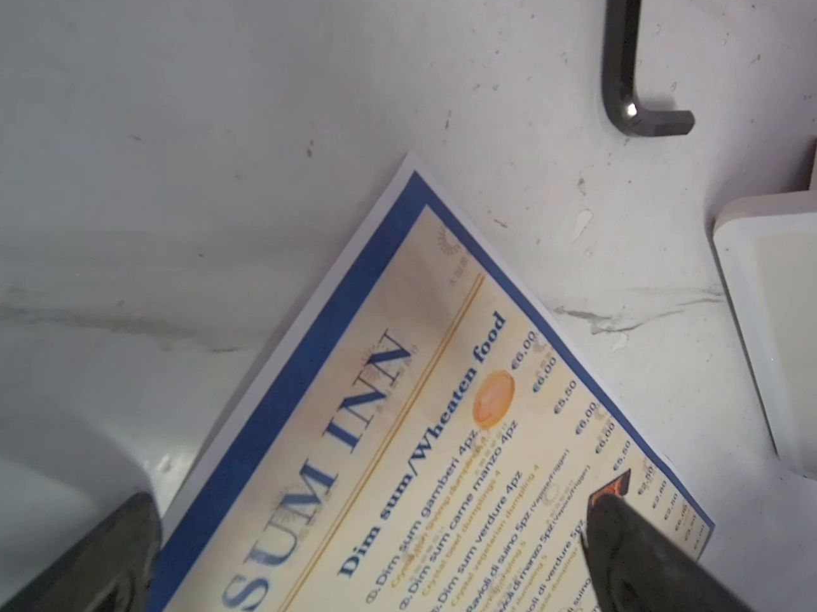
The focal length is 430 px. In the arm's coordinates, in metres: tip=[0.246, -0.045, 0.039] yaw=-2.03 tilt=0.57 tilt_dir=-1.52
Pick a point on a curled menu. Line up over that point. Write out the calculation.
Curled menu: pixel (375, 515)
Going straight down, the gripper lands at: (339, 458)
Error right in the image ≈ 0.012 m
Error up in the image ≈ -0.021 m
Image right, in the arm's axes = (cos(yaw), sin(yaw)) = (cos(-2.03), sin(-2.03)) = (-0.443, -0.896)
Image up, in the arm's axes = (-sin(yaw), cos(yaw)) = (0.896, -0.443)
Move = error right · image right + error up · image up = 0.012 · (-0.443, -0.896) + (-0.021) · (0.896, -0.443) = (-0.024, -0.001) m
New position = tip + move = (0.246, -0.045) + (-0.024, -0.001) = (0.222, -0.046) m
Distance to move = √((-0.024)² + (-0.001)²) = 0.024 m
Lined up before moving (within 0.02 m)? 0.024 ≥ 0.02, so no
